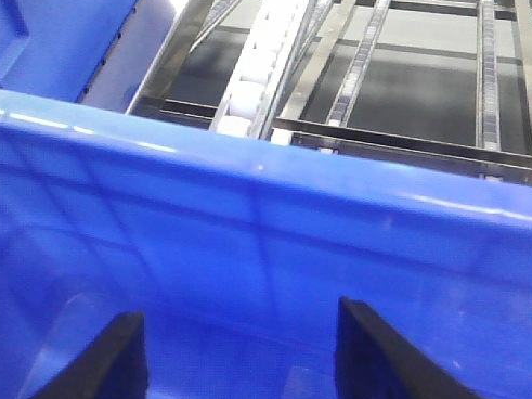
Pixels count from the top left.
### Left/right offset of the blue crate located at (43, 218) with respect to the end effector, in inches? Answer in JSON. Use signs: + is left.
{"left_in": 3.4}

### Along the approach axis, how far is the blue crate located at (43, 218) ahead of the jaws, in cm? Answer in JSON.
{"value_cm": 12.3}

